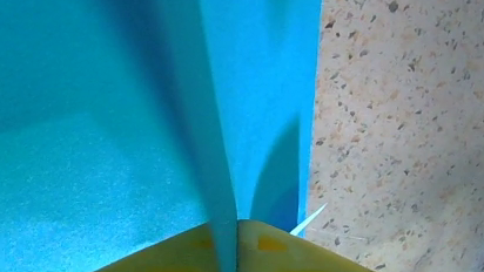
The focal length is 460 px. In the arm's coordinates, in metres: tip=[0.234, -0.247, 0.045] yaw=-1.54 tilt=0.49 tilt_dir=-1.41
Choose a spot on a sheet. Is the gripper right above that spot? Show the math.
Sheet: at (89, 32)
Where the gripper would land: (181, 169)
Error right in the picture ≈ -0.018 m
Error up in the picture ≈ 0.040 m
Picture right, in the arm's axes = (cos(yaw), sin(yaw)) = (cos(-1.54), sin(-1.54)) = (0.031, -1.000)
Picture up, in the arm's axes = (-sin(yaw), cos(yaw)) = (1.000, 0.031)
Move = error right × picture right + error up × picture up = -0.018 × (0.031, -1.000) + 0.040 × (1.000, 0.031) = (0.039, 0.019) m
Goal = tip + move = (0.234, -0.247) + (0.039, 0.019) = (0.273, -0.228) m
Distance to move = √(0.039² + 0.019²) = 0.043 m
Lined up (within 0.02 m)? 0.043 ≥ 0.02, so no
